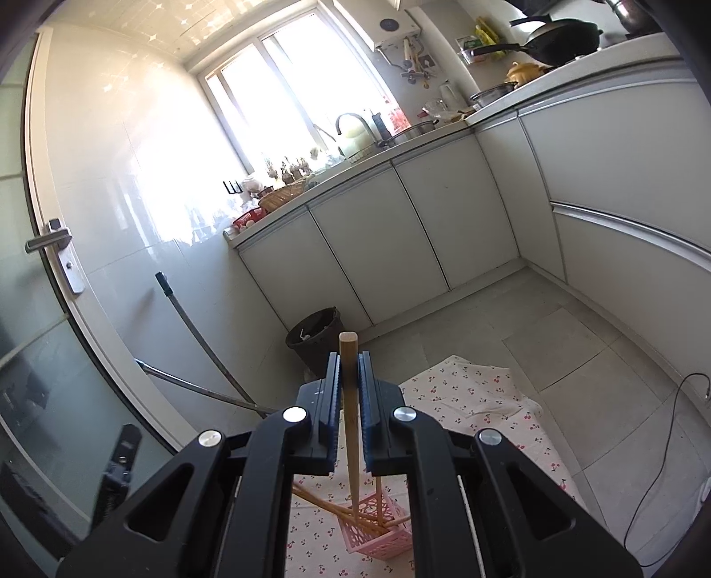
(1) Between the spot at (520,370) and the spot at (417,308), which is nearer the lens? Use a full sentence.
Solution: Between the spot at (417,308) and the spot at (520,370), the lens is nearest to the spot at (520,370).
(2) Between the spot at (365,103) and the spot at (345,493), which is nearer the lens? Use a full sentence.
Solution: Between the spot at (345,493) and the spot at (365,103), the lens is nearest to the spot at (345,493).
(3) Between the spot at (205,302) and the spot at (291,171), which is nearer the lens? Use a full sentence.
Solution: Between the spot at (291,171) and the spot at (205,302), the lens is nearest to the spot at (205,302).
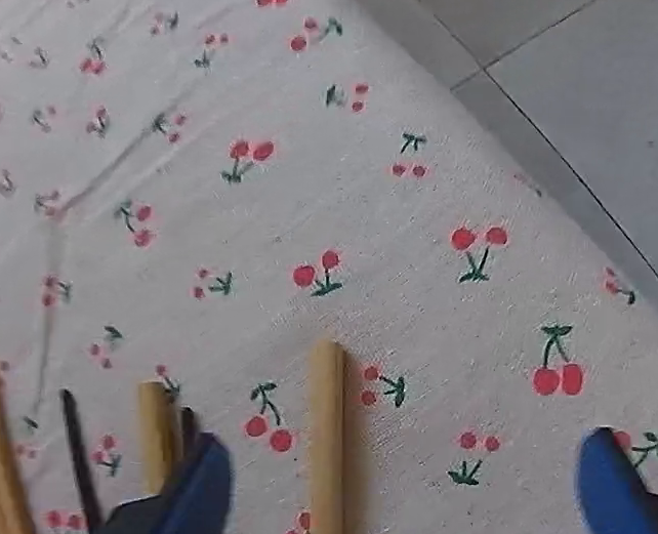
(4) Between the pale chopstick at (327,530) and the cherry-print tablecloth at (212,70), which is nearer the lens? Use a full sentence.
Solution: Between the cherry-print tablecloth at (212,70) and the pale chopstick at (327,530), the lens is nearest to the pale chopstick.
(5) Between the spot at (135,83) and the spot at (552,473), which is nearer the lens? Use a full sentence.
Solution: Between the spot at (552,473) and the spot at (135,83), the lens is nearest to the spot at (552,473).
